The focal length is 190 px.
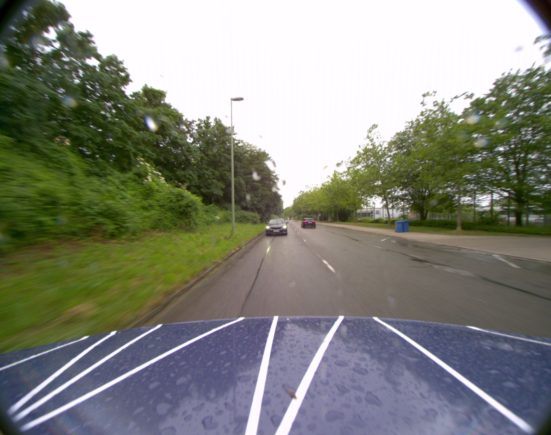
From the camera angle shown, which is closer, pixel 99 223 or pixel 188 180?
pixel 99 223

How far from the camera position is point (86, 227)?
22.9 ft

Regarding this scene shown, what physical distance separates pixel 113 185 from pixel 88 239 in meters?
5.06

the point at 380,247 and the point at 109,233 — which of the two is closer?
the point at 109,233

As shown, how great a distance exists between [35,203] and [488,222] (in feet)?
103

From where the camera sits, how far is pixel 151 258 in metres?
6.39

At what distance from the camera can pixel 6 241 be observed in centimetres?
503

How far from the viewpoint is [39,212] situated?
5.95m

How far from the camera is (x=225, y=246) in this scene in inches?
371

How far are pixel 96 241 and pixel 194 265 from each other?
4005 millimetres

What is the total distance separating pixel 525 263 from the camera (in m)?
7.18

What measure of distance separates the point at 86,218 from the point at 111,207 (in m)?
0.91

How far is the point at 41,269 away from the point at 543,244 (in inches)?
771

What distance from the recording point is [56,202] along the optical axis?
6.67 meters

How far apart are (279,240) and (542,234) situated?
58.8 ft

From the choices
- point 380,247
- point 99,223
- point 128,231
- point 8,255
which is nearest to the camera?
point 8,255

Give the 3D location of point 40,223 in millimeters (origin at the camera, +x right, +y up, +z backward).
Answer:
(-6923, -105, -5666)

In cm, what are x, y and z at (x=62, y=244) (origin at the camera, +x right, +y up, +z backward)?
(-692, -80, -626)

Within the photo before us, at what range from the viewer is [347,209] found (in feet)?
151

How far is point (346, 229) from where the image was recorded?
24780 mm

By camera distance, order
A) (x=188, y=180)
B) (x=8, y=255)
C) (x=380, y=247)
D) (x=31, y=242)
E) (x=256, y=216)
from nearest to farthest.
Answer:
1. (x=8, y=255)
2. (x=31, y=242)
3. (x=380, y=247)
4. (x=188, y=180)
5. (x=256, y=216)

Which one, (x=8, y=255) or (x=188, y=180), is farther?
(x=188, y=180)

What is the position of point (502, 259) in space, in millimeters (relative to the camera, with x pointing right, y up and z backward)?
(9040, -1573, -7753)
